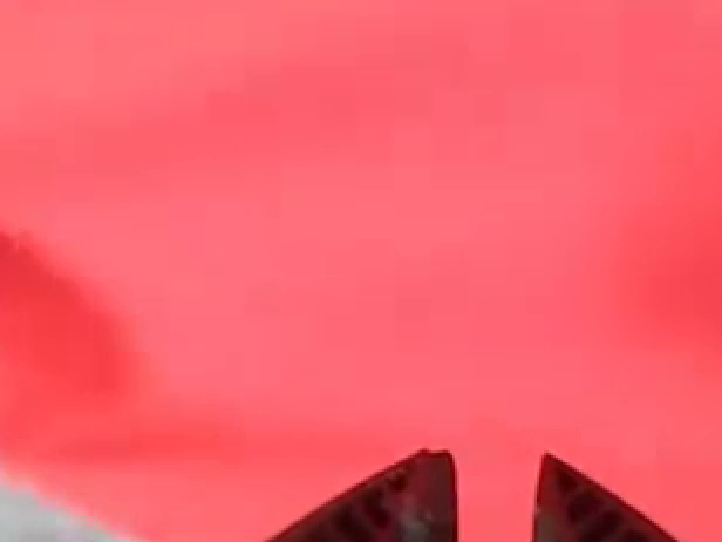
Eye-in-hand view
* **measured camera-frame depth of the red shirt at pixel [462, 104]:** 14 centimeters.
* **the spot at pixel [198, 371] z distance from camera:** 18 centimeters.
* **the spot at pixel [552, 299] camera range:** 15 centimeters.
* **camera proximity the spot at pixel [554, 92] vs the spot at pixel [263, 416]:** The spot at pixel [554, 92].
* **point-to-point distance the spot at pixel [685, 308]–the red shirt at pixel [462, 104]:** 4 centimeters.
